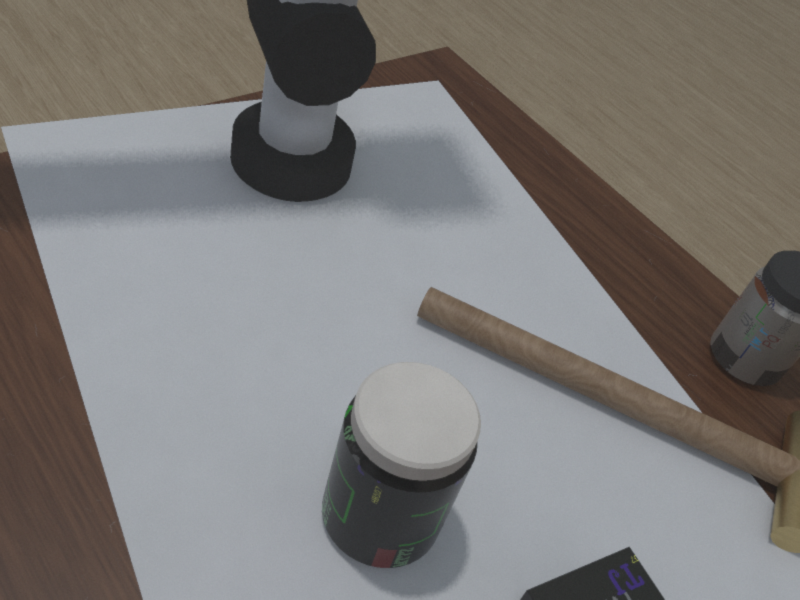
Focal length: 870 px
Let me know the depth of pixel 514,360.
The camera is 0.64 meters from pixel 514,360.
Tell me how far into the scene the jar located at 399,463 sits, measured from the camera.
About 0.44 meters.
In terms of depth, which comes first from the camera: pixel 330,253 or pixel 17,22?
Looks like pixel 330,253.
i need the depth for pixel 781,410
0.68 meters from the camera.
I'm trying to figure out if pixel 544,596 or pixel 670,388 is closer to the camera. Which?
Pretty sure it's pixel 544,596.
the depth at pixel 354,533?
0.50 meters.
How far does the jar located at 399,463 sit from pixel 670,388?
Best guess: 0.31 meters.
